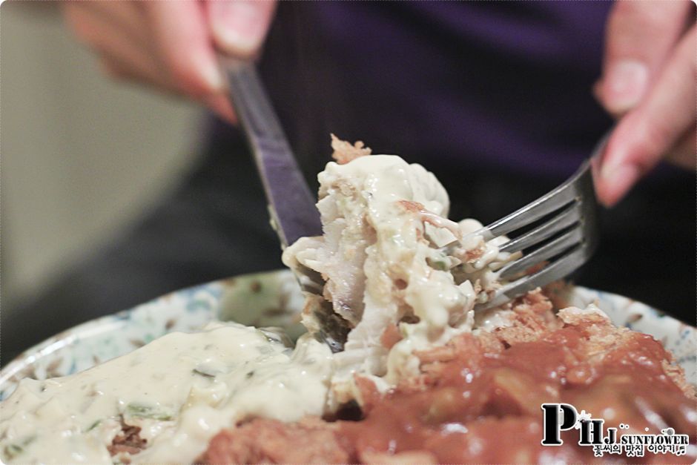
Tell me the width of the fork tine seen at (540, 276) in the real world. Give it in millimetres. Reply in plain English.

I'd say 3 mm.

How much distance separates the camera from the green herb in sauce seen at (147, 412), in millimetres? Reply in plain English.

Approximately 238 mm.

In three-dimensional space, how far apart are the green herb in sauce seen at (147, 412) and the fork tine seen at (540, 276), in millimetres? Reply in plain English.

97 mm

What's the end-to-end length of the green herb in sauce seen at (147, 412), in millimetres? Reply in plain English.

About 10 mm.

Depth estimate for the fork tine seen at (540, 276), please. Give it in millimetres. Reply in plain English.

It's roughly 255 mm from the lens.

